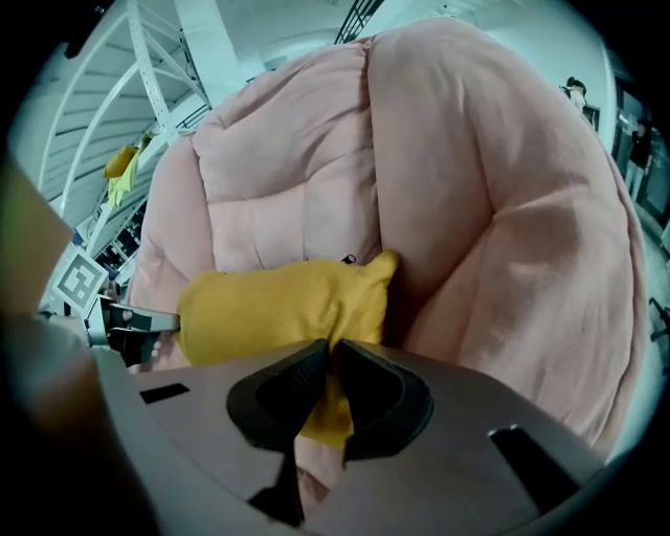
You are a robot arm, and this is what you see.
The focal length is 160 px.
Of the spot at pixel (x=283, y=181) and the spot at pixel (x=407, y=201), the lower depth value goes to the spot at pixel (x=407, y=201).
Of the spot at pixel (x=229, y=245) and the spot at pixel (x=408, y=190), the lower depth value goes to the spot at pixel (x=408, y=190).
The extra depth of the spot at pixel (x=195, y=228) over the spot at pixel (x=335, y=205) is seventy-two millimetres.
